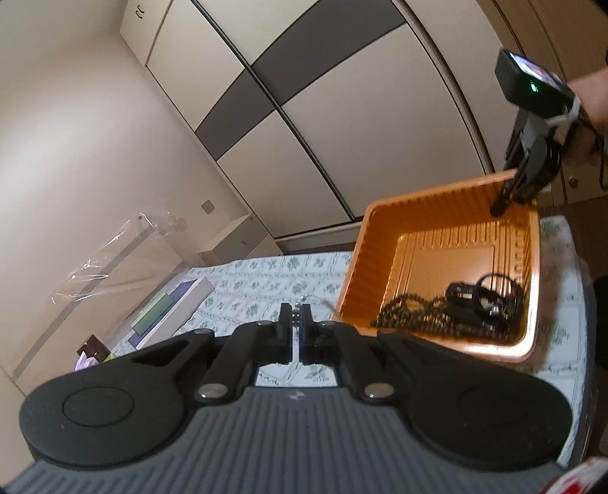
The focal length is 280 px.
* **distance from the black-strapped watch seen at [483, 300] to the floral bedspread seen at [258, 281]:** 61 cm
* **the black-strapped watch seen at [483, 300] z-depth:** 26 cm
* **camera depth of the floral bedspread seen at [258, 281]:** 78 cm
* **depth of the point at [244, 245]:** 190 cm
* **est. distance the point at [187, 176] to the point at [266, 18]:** 131 cm
